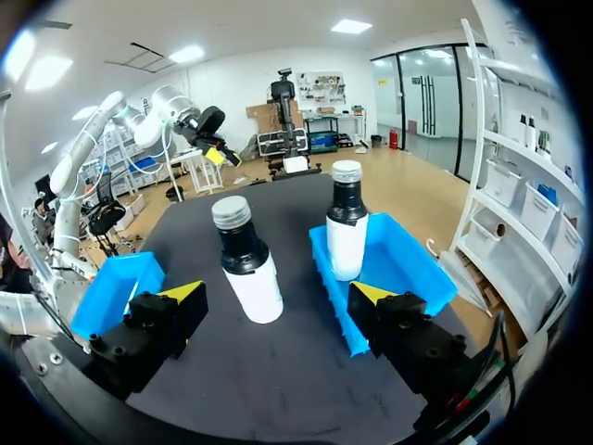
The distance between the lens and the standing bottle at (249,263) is 21.4 cm.
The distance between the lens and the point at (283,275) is 36.2 cm.
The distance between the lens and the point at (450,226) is 140.5 cm.
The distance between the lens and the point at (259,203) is 62.9 cm.
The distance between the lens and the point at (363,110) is 389.8 cm.
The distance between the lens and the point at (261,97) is 360.4 cm.
